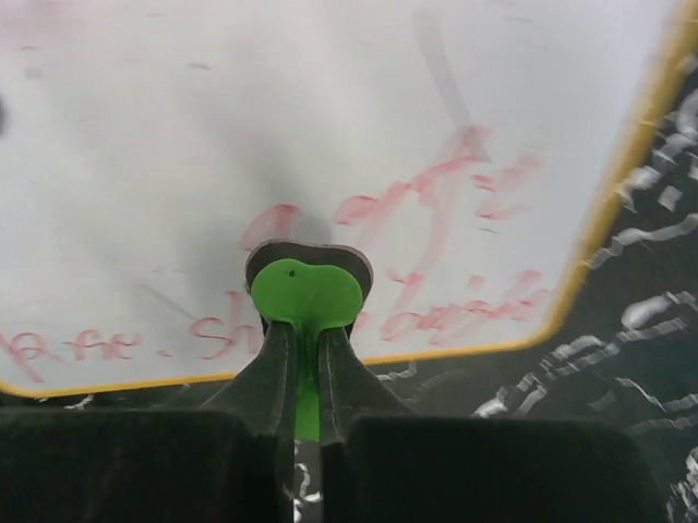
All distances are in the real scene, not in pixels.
If I drew a straight line from point (x=556, y=377) to point (x=324, y=374), how long would it be?
Answer:
about 226 millimetres
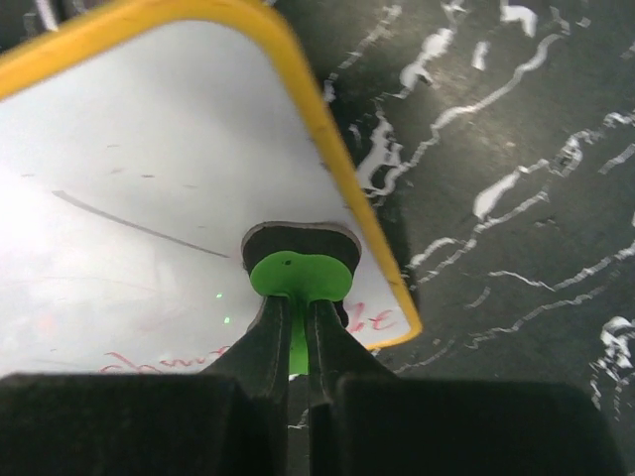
If I drew a straight line from point (x=85, y=115) to point (x=583, y=373), how long would it be?
Answer:
about 265 millimetres
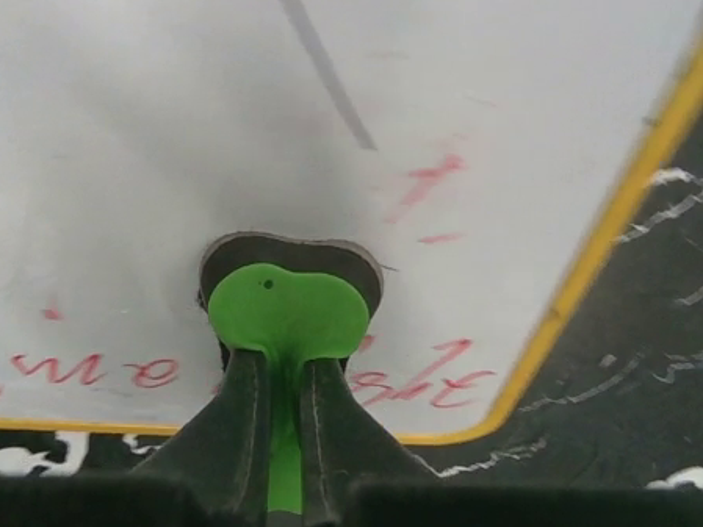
If I drew a straight line from point (x=232, y=336) to point (x=110, y=103), how long would it be?
Answer:
about 48 millimetres
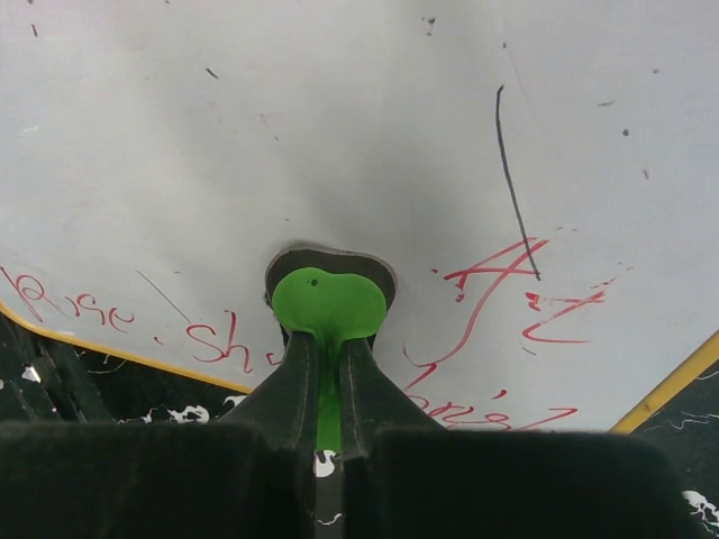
If I drew a straight line from point (x=94, y=72) to point (x=666, y=83), how long would it be?
Answer:
about 125 millimetres
